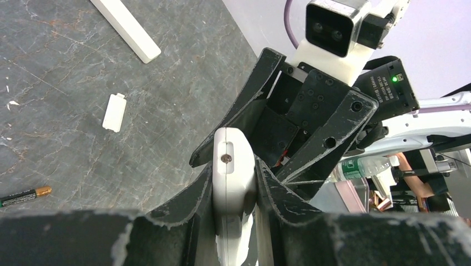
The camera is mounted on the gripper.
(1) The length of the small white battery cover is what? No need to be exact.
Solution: 6 cm
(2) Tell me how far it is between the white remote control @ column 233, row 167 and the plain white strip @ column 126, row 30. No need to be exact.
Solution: 38 cm
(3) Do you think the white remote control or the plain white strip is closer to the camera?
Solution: the white remote control
